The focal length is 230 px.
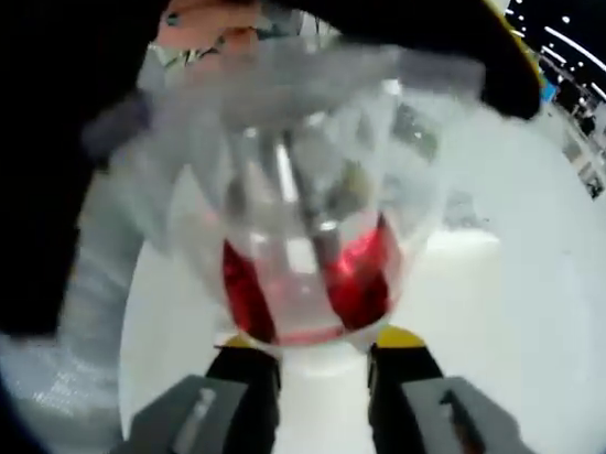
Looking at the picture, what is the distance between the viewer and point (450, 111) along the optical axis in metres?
0.35

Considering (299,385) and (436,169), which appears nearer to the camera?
(299,385)

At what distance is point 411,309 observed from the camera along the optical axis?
0.16m

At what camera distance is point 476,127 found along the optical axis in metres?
0.34

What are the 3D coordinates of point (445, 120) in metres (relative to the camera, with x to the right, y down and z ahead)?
(0.252, -0.193, 0.325)

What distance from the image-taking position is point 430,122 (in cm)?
30.9

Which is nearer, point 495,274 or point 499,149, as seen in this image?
point 495,274

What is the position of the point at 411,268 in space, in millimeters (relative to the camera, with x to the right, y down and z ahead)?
(92, 36, 179)

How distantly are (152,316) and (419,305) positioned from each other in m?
0.22

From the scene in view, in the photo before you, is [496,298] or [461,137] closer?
[496,298]

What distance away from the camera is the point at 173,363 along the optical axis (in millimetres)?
131

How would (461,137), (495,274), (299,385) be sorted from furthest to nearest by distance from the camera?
(461,137)
(495,274)
(299,385)

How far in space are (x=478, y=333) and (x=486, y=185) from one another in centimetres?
20.8

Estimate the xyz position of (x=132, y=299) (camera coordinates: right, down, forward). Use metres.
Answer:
(-0.150, 0.062, 0.154)

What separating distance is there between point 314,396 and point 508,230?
0.28 m

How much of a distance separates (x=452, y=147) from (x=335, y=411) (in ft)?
1.18

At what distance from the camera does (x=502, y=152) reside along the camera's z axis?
0.30 metres

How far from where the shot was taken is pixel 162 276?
168mm

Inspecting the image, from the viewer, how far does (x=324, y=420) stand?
116 millimetres

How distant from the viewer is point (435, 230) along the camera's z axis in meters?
0.17

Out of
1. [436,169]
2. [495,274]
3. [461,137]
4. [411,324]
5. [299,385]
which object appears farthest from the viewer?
[461,137]

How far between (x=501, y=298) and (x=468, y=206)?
115 millimetres

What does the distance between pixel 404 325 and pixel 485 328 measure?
89 millimetres
